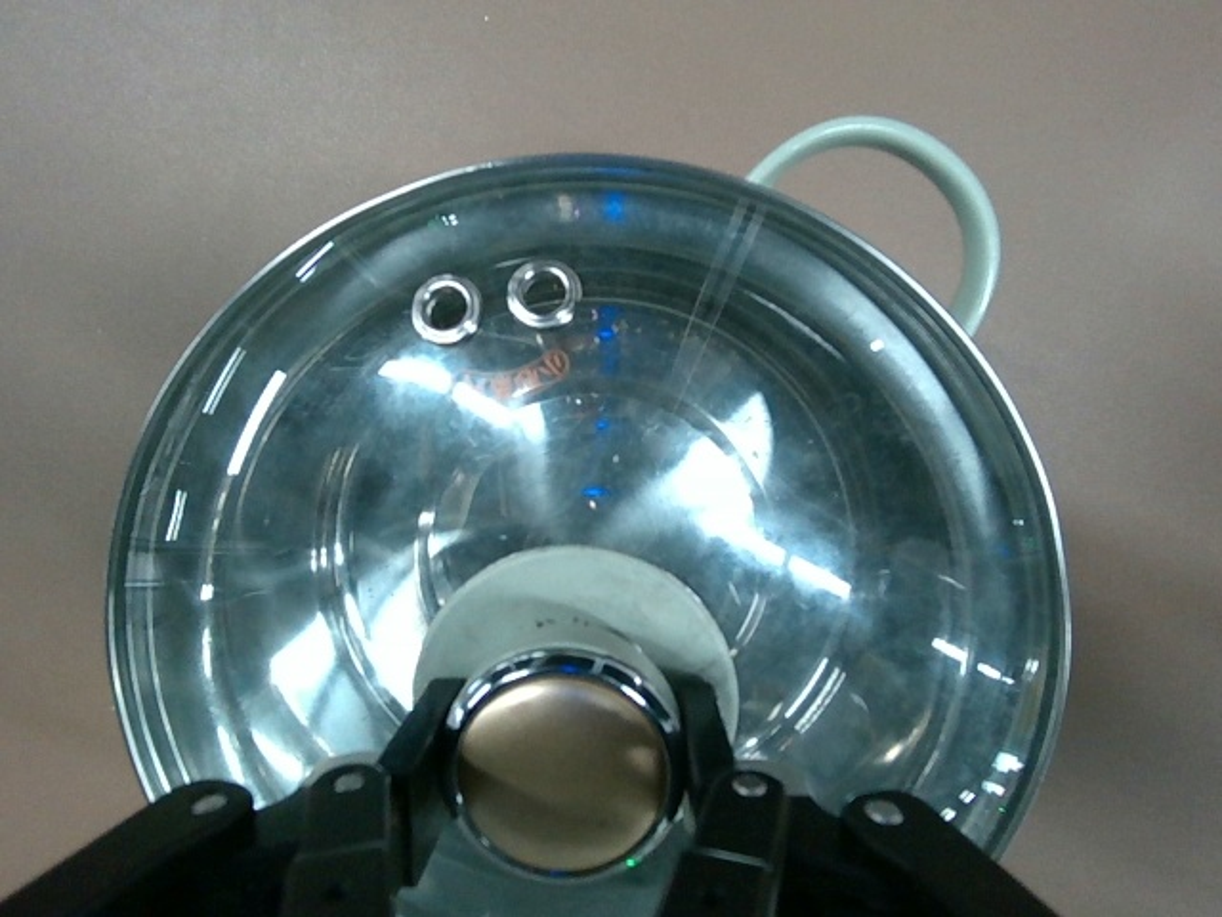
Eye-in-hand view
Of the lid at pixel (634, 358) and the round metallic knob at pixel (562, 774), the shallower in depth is the round metallic knob.
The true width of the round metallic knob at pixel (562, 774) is 3.8 cm.
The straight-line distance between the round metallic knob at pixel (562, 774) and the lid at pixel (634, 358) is 10.6 cm.
